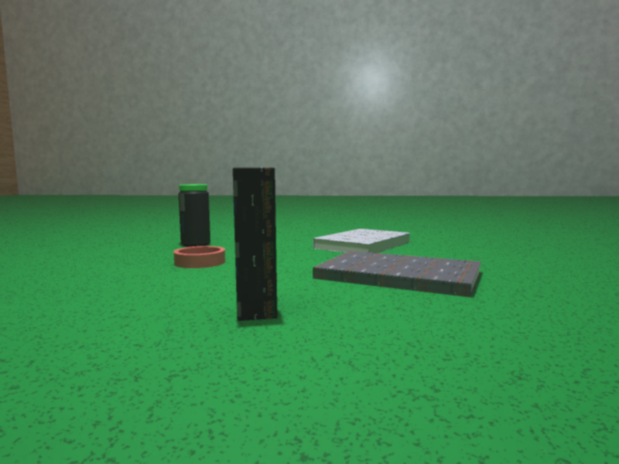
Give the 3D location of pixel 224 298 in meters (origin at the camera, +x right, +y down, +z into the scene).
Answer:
(-0.111, 0.087, 0.529)

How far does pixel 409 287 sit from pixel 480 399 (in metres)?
0.281

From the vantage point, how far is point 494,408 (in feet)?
0.902

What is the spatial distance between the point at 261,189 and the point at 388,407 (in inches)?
9.83

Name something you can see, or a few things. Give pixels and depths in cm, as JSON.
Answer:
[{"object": "jar", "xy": [194, 215], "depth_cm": 91.9}, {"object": "book", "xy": [361, 240], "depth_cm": 85.6}]

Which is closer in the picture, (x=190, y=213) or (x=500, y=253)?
(x=500, y=253)

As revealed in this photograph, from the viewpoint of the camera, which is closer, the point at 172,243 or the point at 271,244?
the point at 271,244

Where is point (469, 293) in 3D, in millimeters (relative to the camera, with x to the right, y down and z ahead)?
(208, 80, 529)

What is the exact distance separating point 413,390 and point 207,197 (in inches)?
29.13

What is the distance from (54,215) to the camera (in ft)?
5.842

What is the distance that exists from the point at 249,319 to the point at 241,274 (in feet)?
0.166

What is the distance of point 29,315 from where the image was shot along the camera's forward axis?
46.8 cm

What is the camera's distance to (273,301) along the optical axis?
450 millimetres

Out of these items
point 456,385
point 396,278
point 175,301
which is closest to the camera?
point 456,385

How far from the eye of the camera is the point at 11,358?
0.356m

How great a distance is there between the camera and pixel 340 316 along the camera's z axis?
459 mm

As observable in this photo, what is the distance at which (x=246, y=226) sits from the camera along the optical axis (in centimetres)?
43.4

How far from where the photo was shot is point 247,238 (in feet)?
1.430
